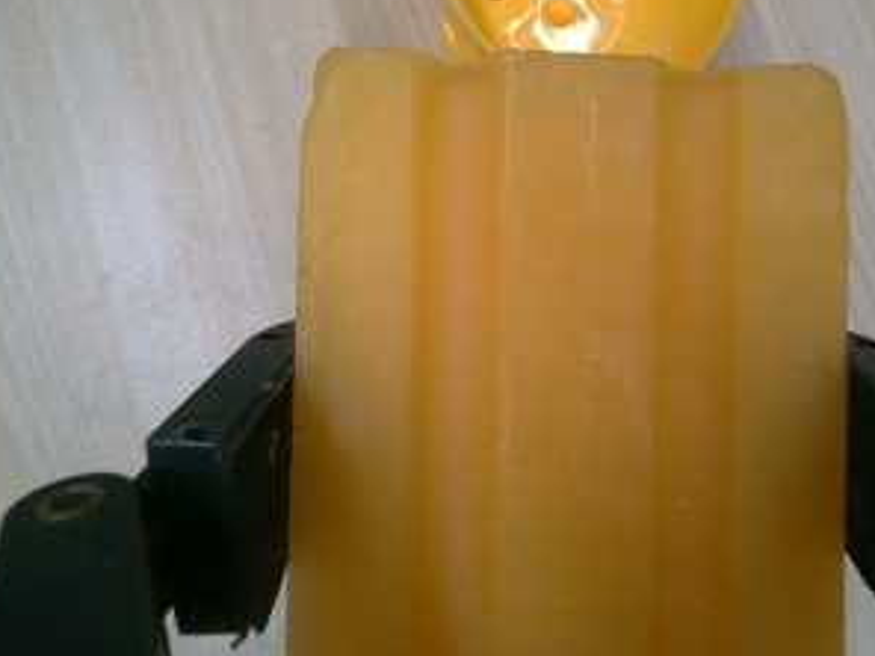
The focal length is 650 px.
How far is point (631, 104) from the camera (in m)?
0.074
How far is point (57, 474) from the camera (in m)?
0.160
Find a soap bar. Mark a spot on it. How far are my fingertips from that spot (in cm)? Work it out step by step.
Where the fingertips would meet: pixel (543, 344), depth ≈ 11.2 cm
Soap bar: pixel (569, 477), depth ≈ 7.2 cm
Ahead = object depth - fingertip depth = 7.2 - 11.2 = -4.0 cm
Right of the fingertips ≈ 0.0 cm
Down from the fingertips ≈ 1.3 cm
Total distance = √(ahead² + right² + down²) = √((-4.0)² + 0.0² + 1.3²) = 4.2 cm
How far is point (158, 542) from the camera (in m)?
0.065
